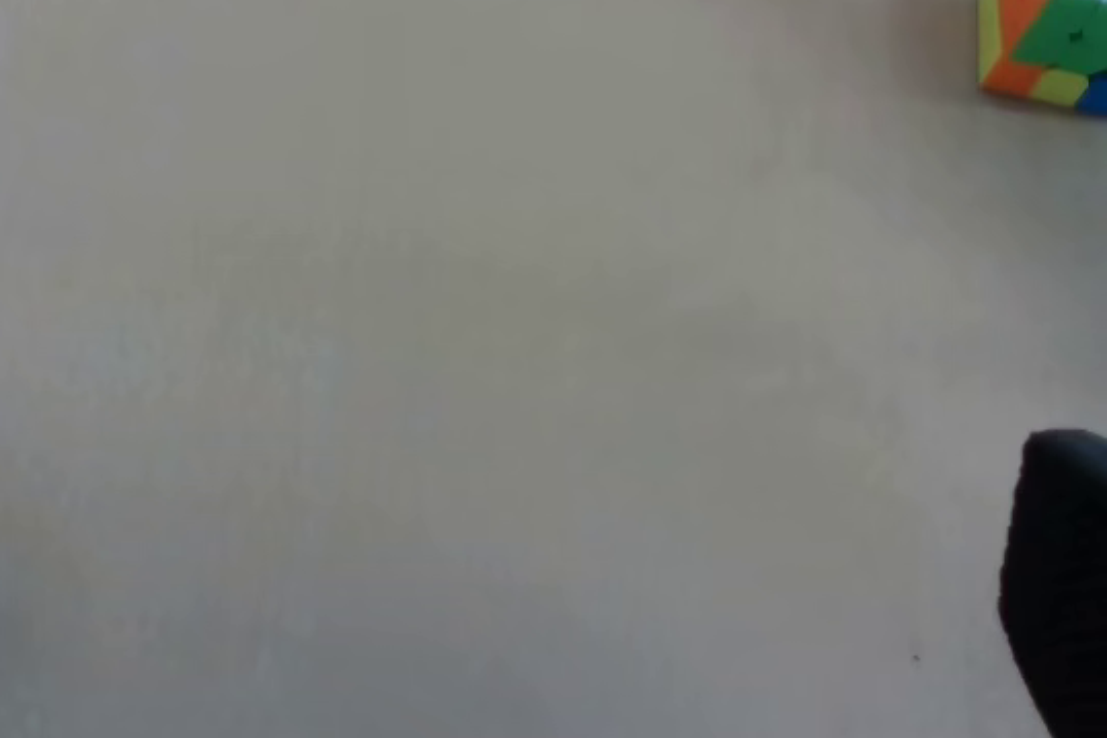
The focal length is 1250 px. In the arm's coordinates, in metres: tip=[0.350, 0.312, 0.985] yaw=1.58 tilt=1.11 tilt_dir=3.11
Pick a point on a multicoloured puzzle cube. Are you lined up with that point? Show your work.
Multicoloured puzzle cube: at (1046, 27)
Going straight down, the gripper lands: below the picture
Error right in the picture: about 0.228 m
Error up in the picture: about 0.292 m
Picture right, in the arm's axes = (cos(yaw), sin(yaw)) = (cos(1.58), sin(1.58)) = (-0.009, 1.000)
Picture up, in the arm's axes = (-sin(yaw), cos(yaw)) = (-1.000, -0.009)
Move = error right * picture right + error up * picture up = 0.228 * (-0.009, 1.000) + 0.292 * (-1.000, -0.009) = (-0.294, 0.225) m
Goal = tip + move = (0.350, 0.312) + (-0.294, 0.225) = (0.056, 0.537) m
Distance to move = sqrt((-0.294)^2 + 0.225^2) = 0.370 m
Lined up (within 0.02 m)? 0.370 >= 0.02, so no
